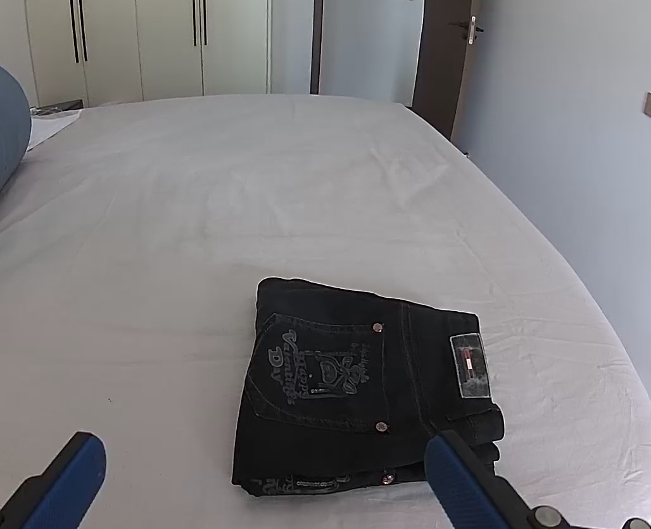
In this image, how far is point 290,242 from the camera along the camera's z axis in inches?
23.82

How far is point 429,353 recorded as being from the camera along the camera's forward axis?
1.390 feet

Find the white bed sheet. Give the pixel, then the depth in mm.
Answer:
[201,211], 666 mm

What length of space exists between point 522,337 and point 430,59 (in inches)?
103.87

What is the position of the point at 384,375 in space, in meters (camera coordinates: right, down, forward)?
(0.064, 0.114, 0.396)

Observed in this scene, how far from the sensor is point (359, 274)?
55.5 centimetres

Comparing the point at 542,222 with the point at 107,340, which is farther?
the point at 542,222

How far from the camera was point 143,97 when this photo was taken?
2.15 metres

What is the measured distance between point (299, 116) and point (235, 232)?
0.75m

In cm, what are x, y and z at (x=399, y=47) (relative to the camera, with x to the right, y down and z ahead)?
(81.1, -216.4, 344.3)

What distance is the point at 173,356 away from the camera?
40.7cm

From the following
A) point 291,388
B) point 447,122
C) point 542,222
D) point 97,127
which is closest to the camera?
point 291,388

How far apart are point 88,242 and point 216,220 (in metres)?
0.23

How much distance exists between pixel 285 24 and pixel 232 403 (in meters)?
2.76

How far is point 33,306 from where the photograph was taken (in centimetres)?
44.5

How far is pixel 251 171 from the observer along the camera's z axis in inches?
32.00

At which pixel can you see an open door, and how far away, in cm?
[448, 8], 208.7 cm

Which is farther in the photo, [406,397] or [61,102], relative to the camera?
[61,102]

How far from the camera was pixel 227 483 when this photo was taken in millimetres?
301
